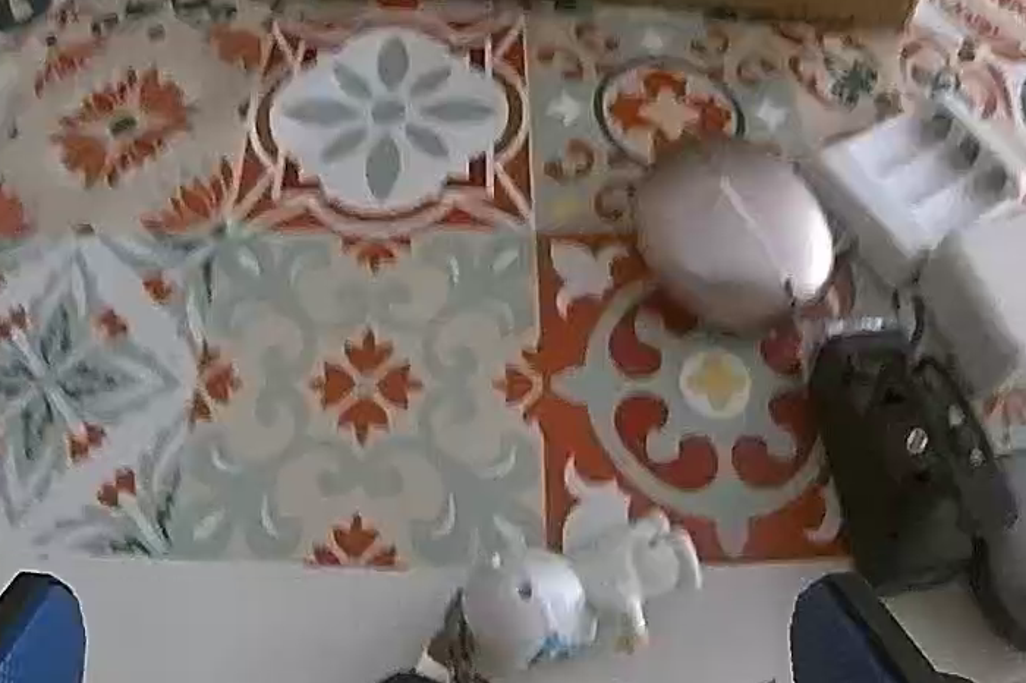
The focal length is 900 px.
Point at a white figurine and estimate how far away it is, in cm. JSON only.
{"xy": [523, 607], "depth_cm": 17.8}
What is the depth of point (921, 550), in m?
0.18
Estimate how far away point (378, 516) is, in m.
0.22
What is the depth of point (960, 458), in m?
0.18
